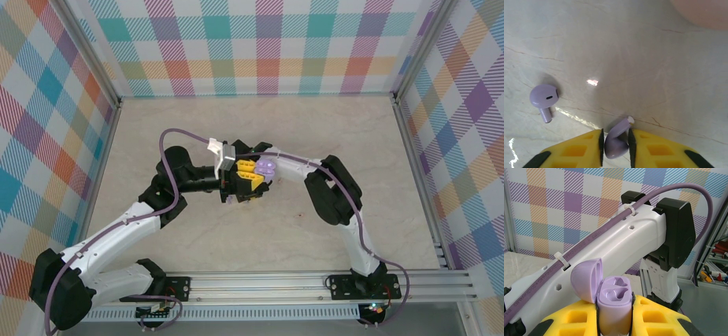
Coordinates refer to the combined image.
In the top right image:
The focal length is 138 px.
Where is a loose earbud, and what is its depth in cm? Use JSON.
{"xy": [543, 98], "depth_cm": 8.4}
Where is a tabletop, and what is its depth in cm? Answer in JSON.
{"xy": [651, 56], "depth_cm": 6.7}
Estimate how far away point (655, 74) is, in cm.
7.1
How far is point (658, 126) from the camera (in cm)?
8.4
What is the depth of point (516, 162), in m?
0.148
